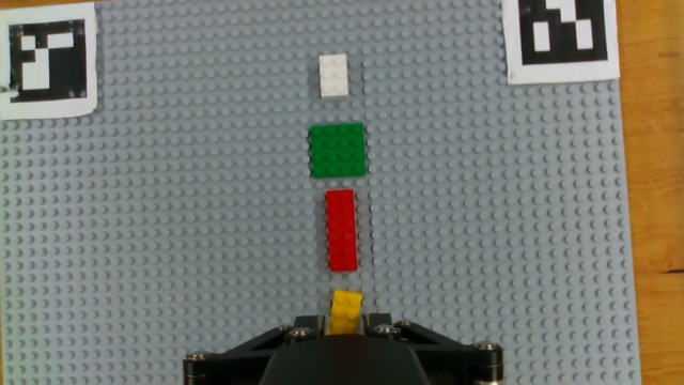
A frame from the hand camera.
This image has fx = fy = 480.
The baseplate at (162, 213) gets reached by a sideways scan starting at the image centre if the scan goes which way, left or right?
A: left B: right
A
If the image were flipped vertically, which would be further left, the square green block at (338, 140) or the baseplate?
A: the baseplate B: the square green block
A
